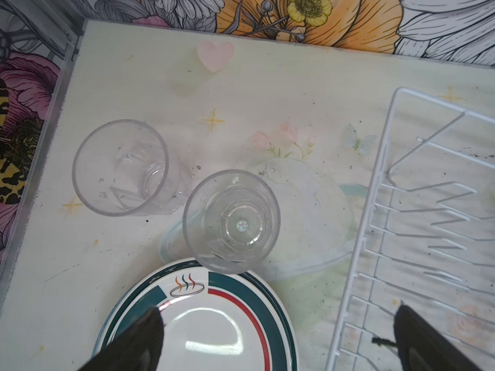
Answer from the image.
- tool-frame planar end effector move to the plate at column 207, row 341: 2.9 inches to the left / 6.1 inches down
